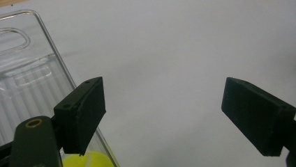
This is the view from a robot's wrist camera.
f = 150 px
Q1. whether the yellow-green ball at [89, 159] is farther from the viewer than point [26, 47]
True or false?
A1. False

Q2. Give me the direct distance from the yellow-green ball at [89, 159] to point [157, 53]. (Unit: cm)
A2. Estimated: 17.7 centimeters.

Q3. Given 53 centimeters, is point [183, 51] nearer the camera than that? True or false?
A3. True

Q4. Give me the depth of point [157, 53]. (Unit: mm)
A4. 248 millimeters or so.

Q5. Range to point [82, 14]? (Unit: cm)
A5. Around 24.9 centimeters.

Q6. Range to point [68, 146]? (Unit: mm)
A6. 70 millimeters.

